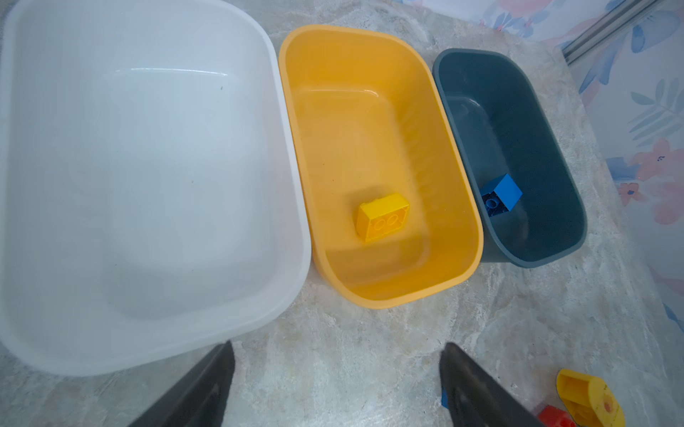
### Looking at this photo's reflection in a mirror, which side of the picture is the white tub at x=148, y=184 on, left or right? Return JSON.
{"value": "right"}

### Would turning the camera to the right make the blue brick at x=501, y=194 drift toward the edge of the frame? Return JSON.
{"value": "no"}

